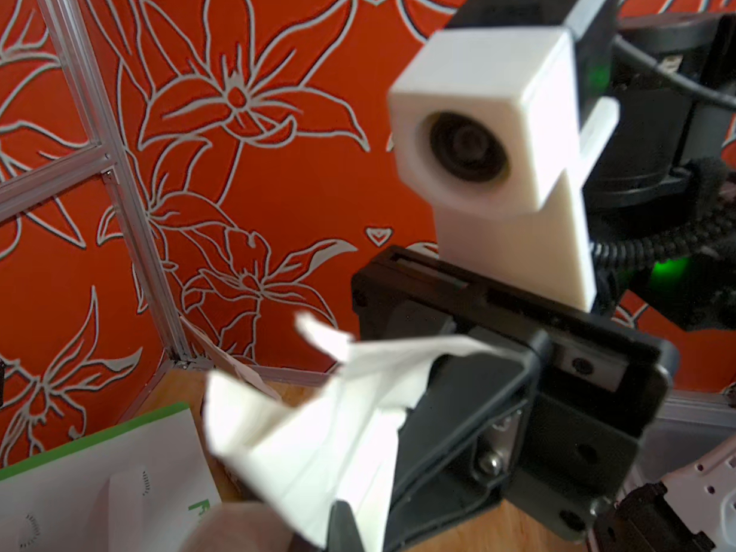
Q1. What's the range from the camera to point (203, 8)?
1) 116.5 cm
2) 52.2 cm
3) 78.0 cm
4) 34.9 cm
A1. 2

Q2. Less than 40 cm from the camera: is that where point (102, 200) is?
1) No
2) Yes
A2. 1

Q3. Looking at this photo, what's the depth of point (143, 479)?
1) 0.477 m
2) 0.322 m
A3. 2

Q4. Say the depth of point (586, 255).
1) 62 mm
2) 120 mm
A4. 2

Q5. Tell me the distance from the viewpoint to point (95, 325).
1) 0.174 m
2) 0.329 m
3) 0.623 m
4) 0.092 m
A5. 3

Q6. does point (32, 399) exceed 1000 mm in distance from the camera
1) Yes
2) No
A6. 2

